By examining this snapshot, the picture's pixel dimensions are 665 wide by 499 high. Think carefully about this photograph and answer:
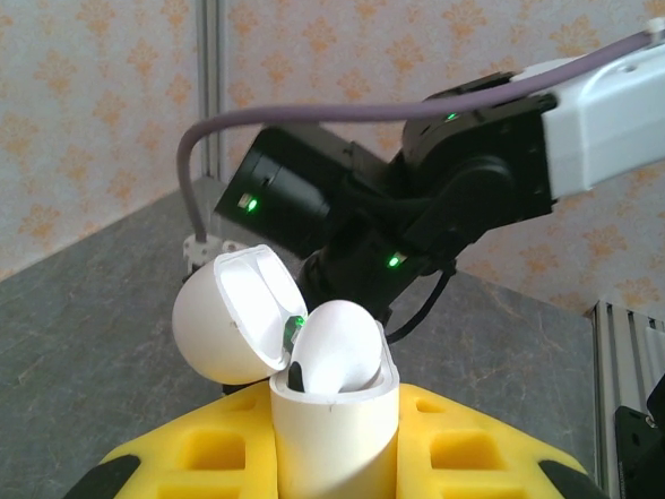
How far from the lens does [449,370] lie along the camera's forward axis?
52.9 centimetres

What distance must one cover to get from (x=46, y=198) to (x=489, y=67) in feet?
2.067

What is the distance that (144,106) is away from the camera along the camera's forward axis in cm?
69.6

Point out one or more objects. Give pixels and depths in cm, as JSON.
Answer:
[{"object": "white charging case", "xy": [333, 453], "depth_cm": 6.5}, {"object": "lid", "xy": [230, 311], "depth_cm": 8.1}]

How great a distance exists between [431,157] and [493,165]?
0.092 feet

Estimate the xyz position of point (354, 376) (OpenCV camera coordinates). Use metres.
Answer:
(0.004, 0.020, 0.072)

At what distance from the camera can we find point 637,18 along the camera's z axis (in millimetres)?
512

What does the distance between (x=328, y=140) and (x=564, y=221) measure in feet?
1.756

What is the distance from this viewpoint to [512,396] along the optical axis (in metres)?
0.509

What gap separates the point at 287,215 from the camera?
23.3 cm

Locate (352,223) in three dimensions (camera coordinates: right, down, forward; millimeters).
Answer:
(11, -15, 252)

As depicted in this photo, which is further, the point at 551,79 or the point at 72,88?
the point at 72,88

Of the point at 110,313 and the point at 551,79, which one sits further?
the point at 110,313

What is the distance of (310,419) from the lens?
0.212ft

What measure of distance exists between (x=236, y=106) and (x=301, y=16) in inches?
8.15

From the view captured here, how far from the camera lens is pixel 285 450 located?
68mm

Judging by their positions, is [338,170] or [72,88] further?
[72,88]

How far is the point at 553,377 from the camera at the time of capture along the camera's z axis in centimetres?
54.0
